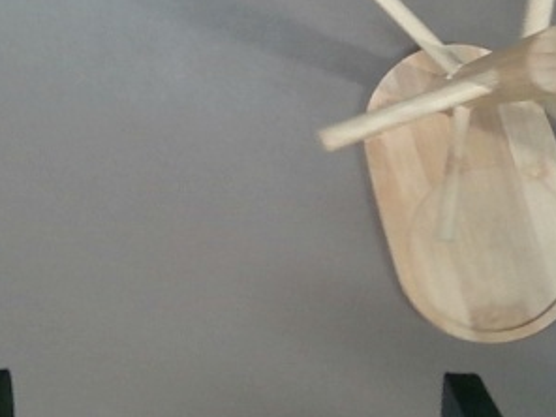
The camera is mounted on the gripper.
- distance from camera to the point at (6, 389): 15.1cm
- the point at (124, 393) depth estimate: 56.9cm
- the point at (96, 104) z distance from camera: 54.6cm
